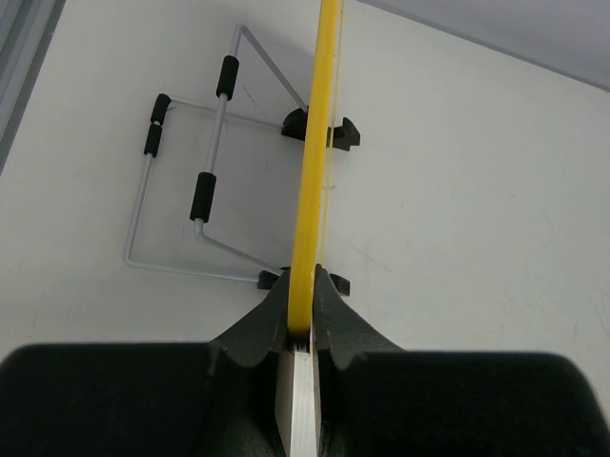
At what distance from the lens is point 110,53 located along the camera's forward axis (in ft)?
1.073

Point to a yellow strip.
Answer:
(317, 162)

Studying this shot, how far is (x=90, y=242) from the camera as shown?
27.8 cm

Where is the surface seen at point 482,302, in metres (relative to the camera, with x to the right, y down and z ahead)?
(0.171, 0.066, 0.362)

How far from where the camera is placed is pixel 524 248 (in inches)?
15.54

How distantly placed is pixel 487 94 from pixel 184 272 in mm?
402

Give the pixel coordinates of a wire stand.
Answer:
[208, 181]

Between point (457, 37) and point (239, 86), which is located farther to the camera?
point (457, 37)

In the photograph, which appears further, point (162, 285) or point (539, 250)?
point (539, 250)

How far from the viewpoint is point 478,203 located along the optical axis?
1.293 ft

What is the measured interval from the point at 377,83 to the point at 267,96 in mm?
127

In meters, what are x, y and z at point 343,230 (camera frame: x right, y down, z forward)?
(0.033, -0.003, 0.340)

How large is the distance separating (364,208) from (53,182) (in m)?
0.258

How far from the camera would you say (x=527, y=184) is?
0.422 metres

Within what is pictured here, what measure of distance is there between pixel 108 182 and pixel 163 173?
1.66 inches

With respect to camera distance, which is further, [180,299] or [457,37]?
[457,37]

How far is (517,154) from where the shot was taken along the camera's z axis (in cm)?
43.1

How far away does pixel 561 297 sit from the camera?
39.1 cm

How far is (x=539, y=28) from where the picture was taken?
0.495 m
